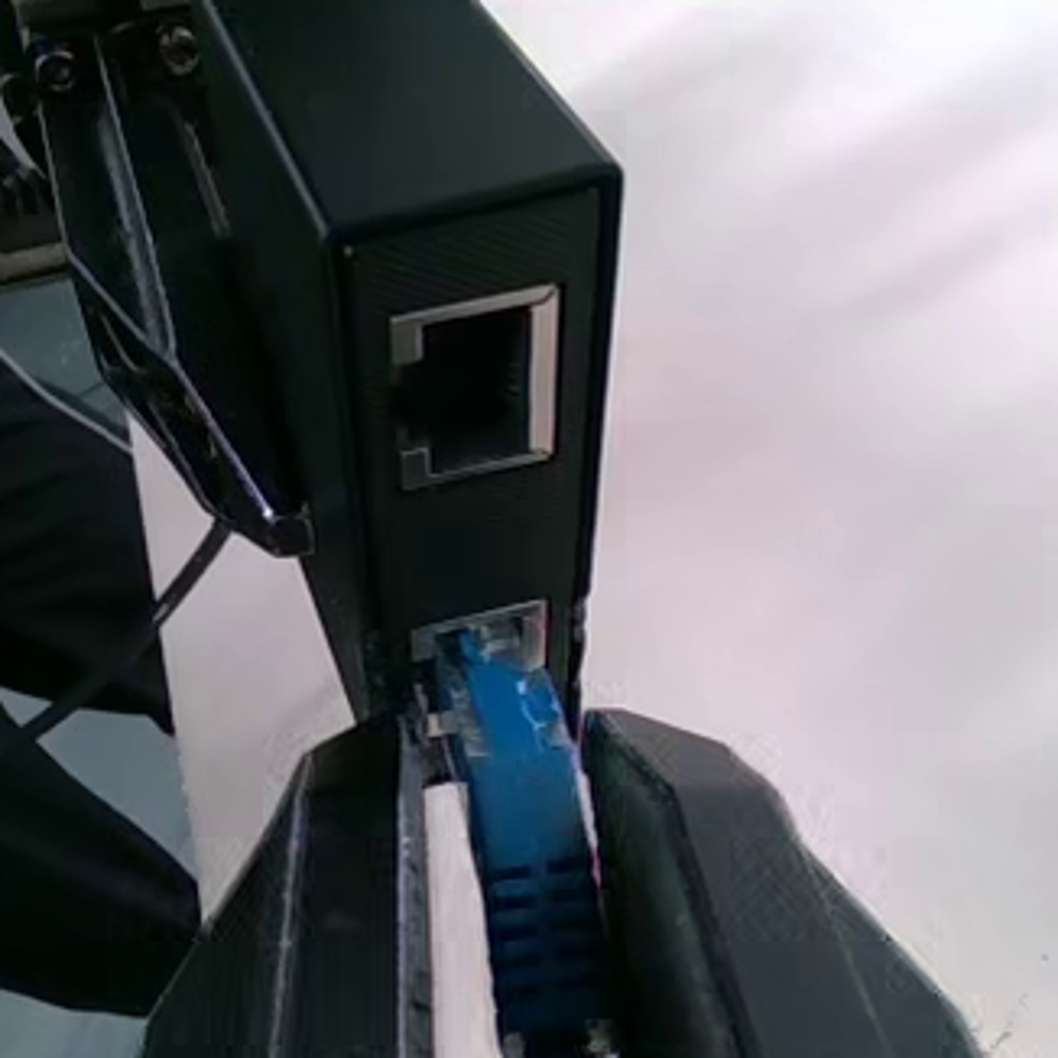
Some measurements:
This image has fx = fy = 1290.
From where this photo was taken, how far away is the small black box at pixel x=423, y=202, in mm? 82 millimeters
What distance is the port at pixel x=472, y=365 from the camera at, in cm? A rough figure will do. 9 centimeters
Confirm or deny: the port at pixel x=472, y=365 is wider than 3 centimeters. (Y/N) N
